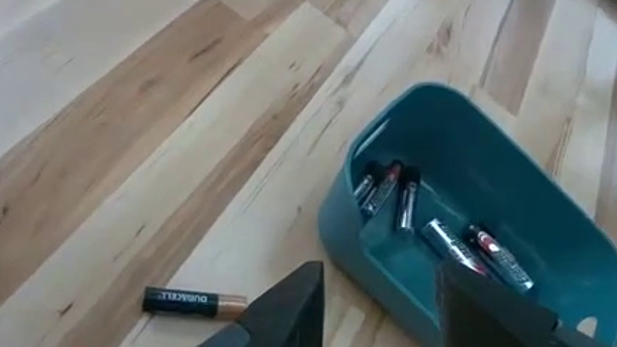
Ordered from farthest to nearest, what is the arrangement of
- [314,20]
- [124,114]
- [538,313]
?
[314,20] > [124,114] > [538,313]

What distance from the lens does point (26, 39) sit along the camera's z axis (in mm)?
239

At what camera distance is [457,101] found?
244 millimetres

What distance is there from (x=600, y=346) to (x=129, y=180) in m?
0.206

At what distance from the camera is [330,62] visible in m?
0.308

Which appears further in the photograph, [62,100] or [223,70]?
[223,70]

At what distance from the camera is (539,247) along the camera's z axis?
0.873 ft

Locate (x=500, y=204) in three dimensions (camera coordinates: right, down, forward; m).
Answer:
(0.113, 0.018, 0.266)

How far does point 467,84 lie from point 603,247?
16.2cm

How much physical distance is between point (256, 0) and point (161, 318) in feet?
0.673

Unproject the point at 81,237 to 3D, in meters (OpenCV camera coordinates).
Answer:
(-0.096, 0.028, 0.205)

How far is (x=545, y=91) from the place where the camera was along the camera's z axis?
389mm

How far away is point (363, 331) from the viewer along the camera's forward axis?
23.1cm

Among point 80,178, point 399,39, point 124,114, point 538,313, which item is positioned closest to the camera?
point 538,313

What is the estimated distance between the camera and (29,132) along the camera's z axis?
0.219 m

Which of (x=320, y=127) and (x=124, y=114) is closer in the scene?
(x=124, y=114)

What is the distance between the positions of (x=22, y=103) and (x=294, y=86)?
0.455 feet

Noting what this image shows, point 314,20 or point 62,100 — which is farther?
point 314,20

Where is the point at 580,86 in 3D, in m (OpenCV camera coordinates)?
(0.249, -0.080, 0.414)

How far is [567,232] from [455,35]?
0.193 m

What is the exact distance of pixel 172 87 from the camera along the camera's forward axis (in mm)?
256

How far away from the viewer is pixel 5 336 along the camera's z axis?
180 mm

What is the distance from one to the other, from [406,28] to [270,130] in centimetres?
15.5
